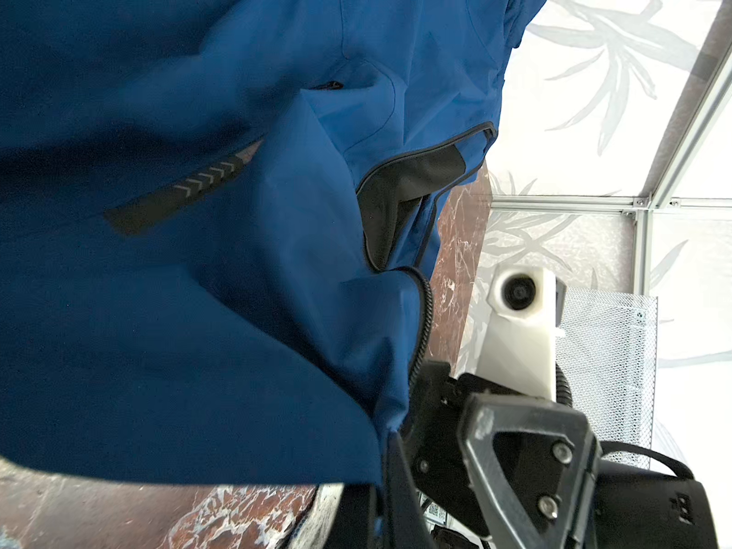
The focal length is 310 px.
From where this photo was taken, how far away is pixel [440, 400]? Roughly is fine. Tell me briefly. The distance from the camera to pixel [440, 400] is 19 cm.
Along the viewing direction, how far away is pixel [606, 376]? Roughly is fine. Tell me briefly. From the viewpoint of this photo, pixel [606, 376] is 66 cm away.
Depth estimate for pixel [575, 119], please. Roughly is fine. Tell me briefly. The distance from the camera to pixel [575, 119] is 63 cm.
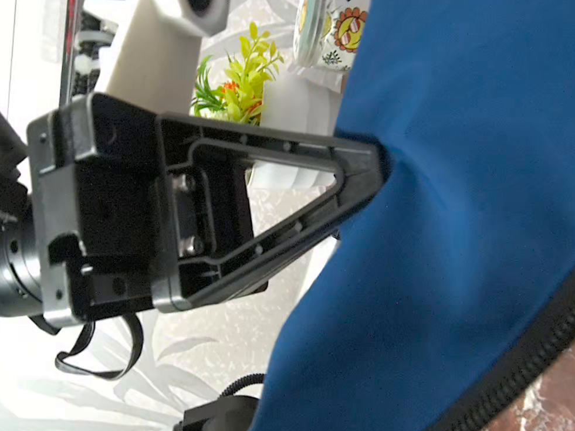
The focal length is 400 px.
From where this photo was taken, how far away is pixel [8, 266]? Roughly is fine. Tell me briefly. The distance from the camera to pixel [8, 266] is 17 cm.
Along the viewing direction, how far away is pixel [163, 169]? Roughly is fine. Tell me briefly. From the viewpoint of this photo, pixel [163, 169] is 14 cm away.
Depth estimate for pixel [145, 49], please. Roughly is fine. Tell me briefly. The distance from the camera to pixel [145, 49] is 16 cm.
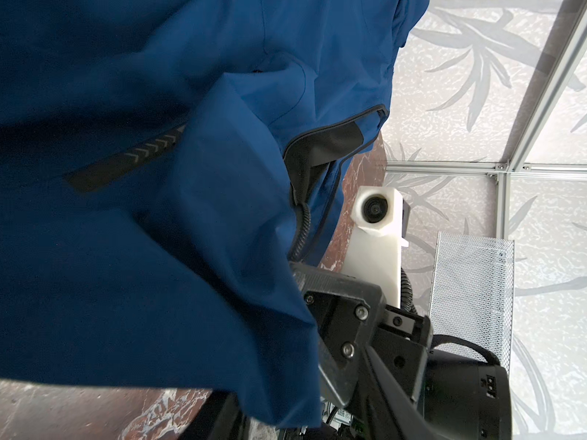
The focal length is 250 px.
From where this photo was taken, how far away is pixel [313, 164]? Roughly is fine. Tell me briefly. The distance from the camera to pixel [313, 164] is 38 cm.
Along the viewing direction, how far away is pixel [529, 47]? Roughly is fine. Tell me briefly. From the viewpoint of this photo, pixel [529, 47] is 48 cm away.
Depth estimate for pixel [387, 104], please. Roughly is fine. Tell me briefly. The distance from the camera to pixel [387, 104] is 46 cm.
